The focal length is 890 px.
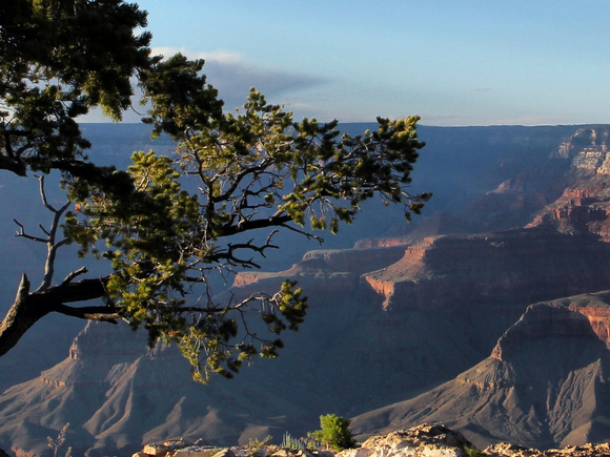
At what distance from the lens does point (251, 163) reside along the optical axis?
12326mm

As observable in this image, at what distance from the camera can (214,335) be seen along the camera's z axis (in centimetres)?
1222

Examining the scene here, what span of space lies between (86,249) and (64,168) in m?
1.32

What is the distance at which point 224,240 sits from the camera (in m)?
13.7

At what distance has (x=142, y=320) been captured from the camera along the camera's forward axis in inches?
466

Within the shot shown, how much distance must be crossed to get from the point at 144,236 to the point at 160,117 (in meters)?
1.70

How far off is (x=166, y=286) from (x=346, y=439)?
6.73m

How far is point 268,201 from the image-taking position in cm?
1245

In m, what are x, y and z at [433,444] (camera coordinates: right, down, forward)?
(2.08, 3.40, 14.62)

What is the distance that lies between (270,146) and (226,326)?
8.16 ft

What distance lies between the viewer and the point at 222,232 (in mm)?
12237

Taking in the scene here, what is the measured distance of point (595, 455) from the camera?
1319cm

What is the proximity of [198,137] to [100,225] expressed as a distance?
2.09m

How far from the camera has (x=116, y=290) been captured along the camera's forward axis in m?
11.6

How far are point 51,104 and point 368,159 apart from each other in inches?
165

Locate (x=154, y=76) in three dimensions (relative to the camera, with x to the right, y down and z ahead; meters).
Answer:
(-2.02, -2.08, 11.97)

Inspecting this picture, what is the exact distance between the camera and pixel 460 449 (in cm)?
1450

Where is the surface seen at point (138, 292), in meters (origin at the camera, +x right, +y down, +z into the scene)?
(-2.05, 0.76, 11.38)
